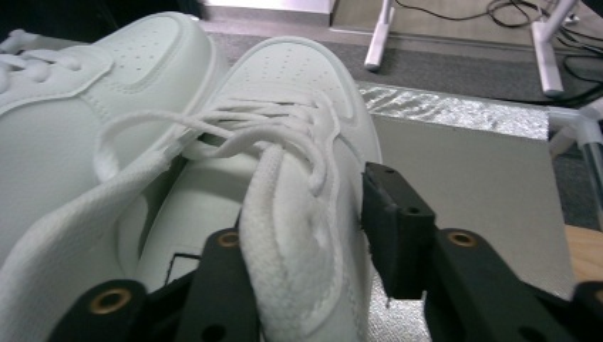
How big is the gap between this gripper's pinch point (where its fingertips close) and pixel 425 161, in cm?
10.3

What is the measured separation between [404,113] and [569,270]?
0.397 ft

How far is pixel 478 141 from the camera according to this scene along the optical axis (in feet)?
0.632

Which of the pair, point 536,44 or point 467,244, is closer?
point 467,244

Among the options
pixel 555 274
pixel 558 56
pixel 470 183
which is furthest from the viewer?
pixel 558 56

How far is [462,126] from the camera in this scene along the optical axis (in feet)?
0.653

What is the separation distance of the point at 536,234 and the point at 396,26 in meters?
1.687

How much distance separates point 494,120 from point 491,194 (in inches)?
2.16

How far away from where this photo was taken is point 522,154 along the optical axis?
0.609 ft

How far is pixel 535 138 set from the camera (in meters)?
0.190

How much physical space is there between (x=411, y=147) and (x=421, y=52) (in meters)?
1.500

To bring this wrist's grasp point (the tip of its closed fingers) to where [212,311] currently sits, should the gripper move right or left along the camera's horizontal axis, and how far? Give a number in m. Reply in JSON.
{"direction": "left", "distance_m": 0.024}

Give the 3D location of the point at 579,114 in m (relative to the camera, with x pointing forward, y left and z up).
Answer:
(0.193, -0.175, 0.035)

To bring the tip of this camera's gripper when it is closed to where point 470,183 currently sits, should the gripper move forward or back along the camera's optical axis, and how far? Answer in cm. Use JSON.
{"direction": "forward", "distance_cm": 6.7}

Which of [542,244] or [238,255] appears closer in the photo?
[238,255]

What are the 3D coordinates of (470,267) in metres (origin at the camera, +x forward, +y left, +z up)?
(0.060, -0.033, -0.019)

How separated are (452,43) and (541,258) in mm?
1640

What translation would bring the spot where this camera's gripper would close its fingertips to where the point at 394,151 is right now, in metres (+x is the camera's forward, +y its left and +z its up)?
(0.082, -0.050, 0.018)

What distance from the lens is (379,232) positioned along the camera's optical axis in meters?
0.082

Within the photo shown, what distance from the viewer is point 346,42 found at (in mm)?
1571

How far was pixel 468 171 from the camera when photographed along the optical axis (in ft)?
0.599

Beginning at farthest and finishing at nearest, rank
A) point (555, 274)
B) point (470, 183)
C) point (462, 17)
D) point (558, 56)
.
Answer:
point (462, 17) → point (558, 56) → point (470, 183) → point (555, 274)

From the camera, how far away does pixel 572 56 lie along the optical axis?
4.693ft

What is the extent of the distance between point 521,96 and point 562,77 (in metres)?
0.241

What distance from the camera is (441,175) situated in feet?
0.601

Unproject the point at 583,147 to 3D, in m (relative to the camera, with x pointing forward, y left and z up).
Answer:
(0.186, -0.172, 0.014)
